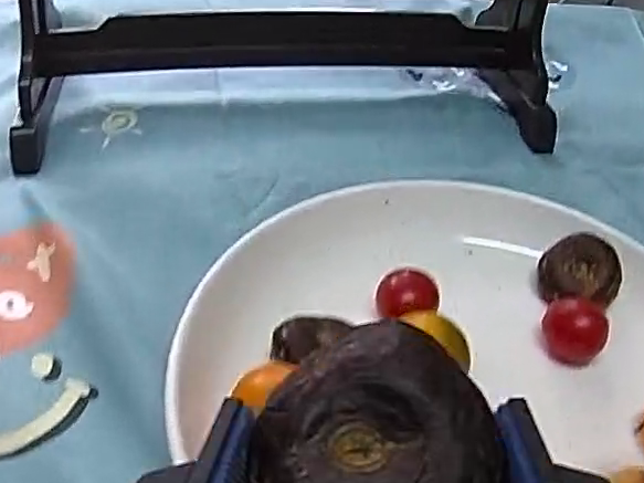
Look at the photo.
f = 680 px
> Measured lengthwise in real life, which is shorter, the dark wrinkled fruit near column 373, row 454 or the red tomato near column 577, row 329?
The red tomato
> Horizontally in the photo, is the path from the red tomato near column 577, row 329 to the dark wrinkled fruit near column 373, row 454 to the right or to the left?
Left
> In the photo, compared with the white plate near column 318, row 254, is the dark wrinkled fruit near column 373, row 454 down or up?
Down
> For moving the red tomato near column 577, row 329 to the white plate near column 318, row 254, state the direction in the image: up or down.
Up
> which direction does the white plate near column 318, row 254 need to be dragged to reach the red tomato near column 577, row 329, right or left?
Right
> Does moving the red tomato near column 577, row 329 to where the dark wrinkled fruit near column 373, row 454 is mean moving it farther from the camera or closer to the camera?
Closer
